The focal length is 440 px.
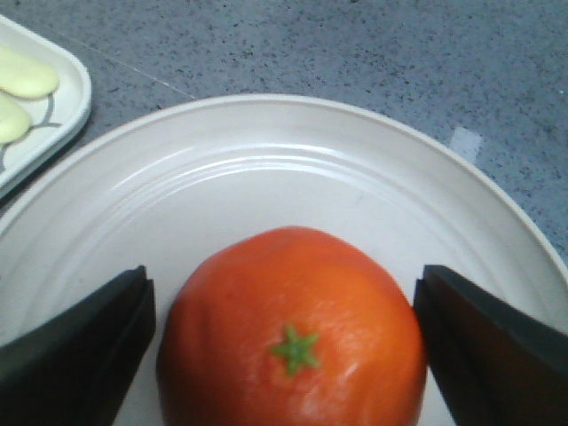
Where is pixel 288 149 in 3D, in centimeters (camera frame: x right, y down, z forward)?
(0.2, -1.9, 18.1)

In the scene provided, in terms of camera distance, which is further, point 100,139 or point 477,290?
point 100,139

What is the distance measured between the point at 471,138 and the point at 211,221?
0.144m

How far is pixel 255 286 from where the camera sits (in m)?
0.097

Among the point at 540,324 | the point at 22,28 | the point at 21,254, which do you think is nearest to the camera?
the point at 540,324

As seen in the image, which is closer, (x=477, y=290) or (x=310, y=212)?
(x=477, y=290)

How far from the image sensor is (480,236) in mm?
179

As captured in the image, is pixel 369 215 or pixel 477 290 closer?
pixel 477 290

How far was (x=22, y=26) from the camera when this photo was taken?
0.690ft

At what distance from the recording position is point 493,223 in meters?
0.177

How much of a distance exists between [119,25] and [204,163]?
102mm

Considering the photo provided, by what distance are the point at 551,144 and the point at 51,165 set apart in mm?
241

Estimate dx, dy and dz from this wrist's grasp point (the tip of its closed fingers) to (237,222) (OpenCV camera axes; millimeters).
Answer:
(-17, -23, 48)

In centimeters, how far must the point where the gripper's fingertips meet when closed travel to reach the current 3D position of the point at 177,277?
5.1

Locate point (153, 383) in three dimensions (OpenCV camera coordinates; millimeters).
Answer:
(-39, 56, 131)

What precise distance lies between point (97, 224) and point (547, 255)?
0.550 feet

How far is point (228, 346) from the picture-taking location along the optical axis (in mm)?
90

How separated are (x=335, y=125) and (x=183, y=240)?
0.075m

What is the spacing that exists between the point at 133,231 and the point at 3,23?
0.116 metres

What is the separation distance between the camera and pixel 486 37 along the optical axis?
276 mm

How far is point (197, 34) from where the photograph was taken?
0.755ft

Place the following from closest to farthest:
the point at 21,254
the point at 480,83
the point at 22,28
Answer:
the point at 21,254 → the point at 22,28 → the point at 480,83

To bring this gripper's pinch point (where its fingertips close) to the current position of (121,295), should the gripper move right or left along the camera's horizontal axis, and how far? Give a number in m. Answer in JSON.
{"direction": "left", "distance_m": 0.036}

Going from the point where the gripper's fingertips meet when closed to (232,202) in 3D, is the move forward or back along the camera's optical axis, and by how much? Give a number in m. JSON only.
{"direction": "forward", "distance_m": 0.052}

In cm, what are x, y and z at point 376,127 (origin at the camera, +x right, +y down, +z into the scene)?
(3.7, -2.7, 17.6)

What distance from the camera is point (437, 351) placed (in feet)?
0.347

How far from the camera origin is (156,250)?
15.5cm
